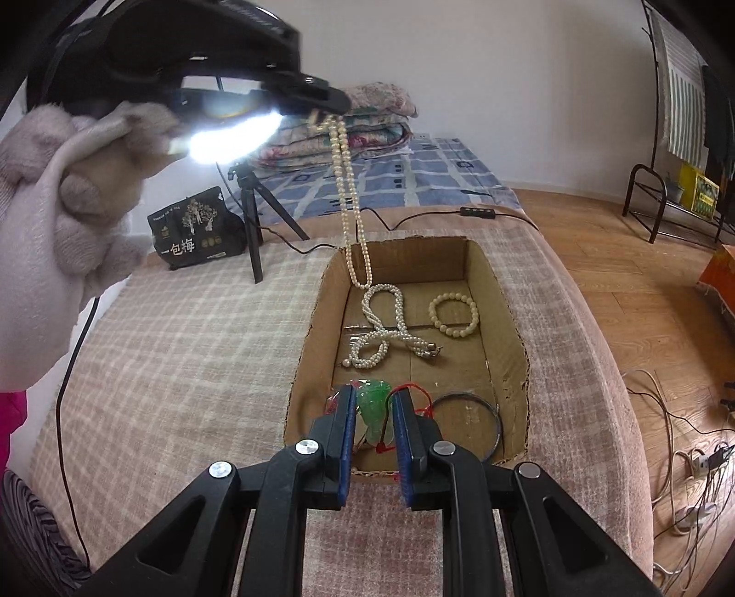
Estimate how far from the lens the point at (x=586, y=430) is. Use centimetres. Just the number.
=> 18.4
Estimate how far from the lens the point at (x=171, y=365) is. Use centimetres. Just the number.
=> 32.5
Estimate how far from the lens the point at (x=438, y=153) is. Use centimetres. Just the number.
=> 98.5
Estimate how far from the lens the point at (x=218, y=240) is. Use centimetres. Just the number.
=> 49.4
Estimate how far from the lens the point at (x=266, y=394) is. Use centimetres. Just the number.
=> 27.4
Estimate how far from the lens the point at (x=168, y=293) is. Use centimetres. Just the number.
=> 46.7
